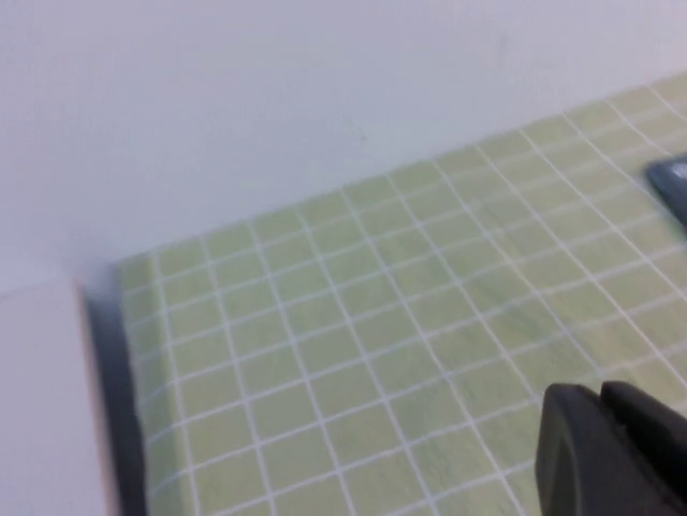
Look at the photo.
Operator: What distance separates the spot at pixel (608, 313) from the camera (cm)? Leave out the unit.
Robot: 51
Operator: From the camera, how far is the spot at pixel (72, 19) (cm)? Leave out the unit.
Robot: 48
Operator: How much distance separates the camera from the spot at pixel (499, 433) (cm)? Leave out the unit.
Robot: 45
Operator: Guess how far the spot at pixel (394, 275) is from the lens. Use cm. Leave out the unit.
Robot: 57
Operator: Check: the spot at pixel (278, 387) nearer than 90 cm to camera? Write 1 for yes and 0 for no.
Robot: 1
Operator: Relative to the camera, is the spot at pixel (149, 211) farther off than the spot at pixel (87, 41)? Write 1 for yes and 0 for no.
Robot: 1
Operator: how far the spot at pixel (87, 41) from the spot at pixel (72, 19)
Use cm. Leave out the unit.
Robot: 2
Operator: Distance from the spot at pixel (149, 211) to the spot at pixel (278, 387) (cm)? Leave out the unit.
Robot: 23
